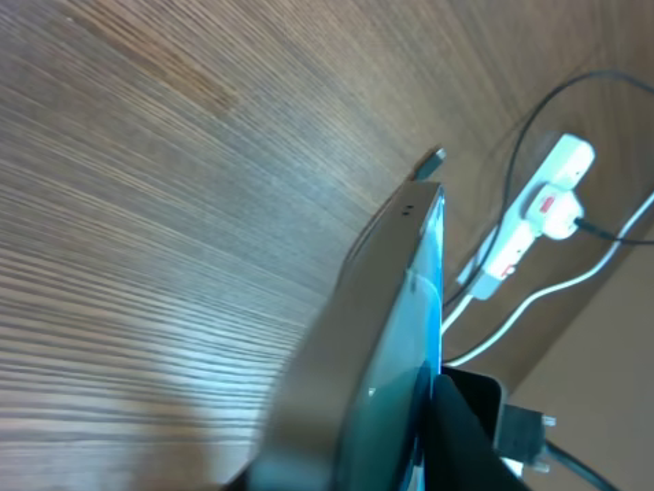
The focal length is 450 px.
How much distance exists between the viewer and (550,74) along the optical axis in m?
0.396

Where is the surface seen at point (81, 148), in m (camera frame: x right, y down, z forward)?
(-0.127, -0.050, 0.244)

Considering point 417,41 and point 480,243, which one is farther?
point 480,243

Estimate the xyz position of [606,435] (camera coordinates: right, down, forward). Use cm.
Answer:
(46.1, 31.4, 68.5)

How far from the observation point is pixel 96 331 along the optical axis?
1.003 feet

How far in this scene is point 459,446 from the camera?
0.206 feet

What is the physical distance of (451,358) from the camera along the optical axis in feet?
1.952

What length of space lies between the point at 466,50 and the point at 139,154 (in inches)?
9.67

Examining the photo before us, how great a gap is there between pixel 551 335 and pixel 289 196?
25.06 inches

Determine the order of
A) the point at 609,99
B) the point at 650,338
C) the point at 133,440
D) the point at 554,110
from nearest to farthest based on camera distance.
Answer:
the point at 133,440, the point at 554,110, the point at 609,99, the point at 650,338

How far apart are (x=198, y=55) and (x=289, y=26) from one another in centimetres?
5.6

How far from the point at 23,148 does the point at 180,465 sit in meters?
0.316

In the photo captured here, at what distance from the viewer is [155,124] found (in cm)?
25.5

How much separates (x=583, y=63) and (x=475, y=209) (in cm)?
17.5

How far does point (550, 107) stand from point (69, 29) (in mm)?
399

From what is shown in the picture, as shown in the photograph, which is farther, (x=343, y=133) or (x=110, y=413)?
(x=110, y=413)

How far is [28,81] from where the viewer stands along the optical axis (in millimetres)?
219

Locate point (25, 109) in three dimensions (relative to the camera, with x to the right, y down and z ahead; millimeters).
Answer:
(-142, -65, 224)

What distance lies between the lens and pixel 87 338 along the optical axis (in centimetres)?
30.5

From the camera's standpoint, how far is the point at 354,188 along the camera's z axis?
0.351 metres

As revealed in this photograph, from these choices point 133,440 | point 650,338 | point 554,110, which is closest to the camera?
point 133,440

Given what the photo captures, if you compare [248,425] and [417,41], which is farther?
[248,425]

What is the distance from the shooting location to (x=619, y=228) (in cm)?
66.5
